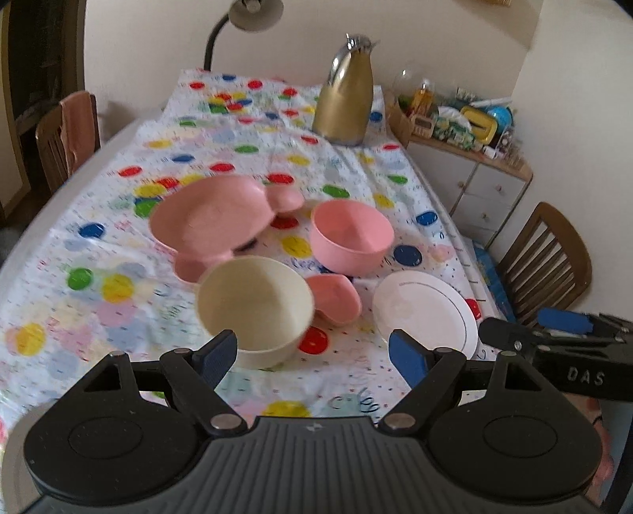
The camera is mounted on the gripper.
The surface at column 398, row 159 lies at a distance from the surface at column 168, row 223 of about 54.6 centimetres.
The surface at column 189, row 57 sits 82.7 centimetres from the camera.
Between the surface at column 173, row 327 and the surface at column 91, row 188, the distance is 35.2 centimetres.
The distance from the camera to the surface at column 507, row 59 is 84.4 centimetres.
Comparing how far the surface at column 173, row 327 and the surface at column 91, row 188 are from the camera, the farther is the surface at column 91, row 188.
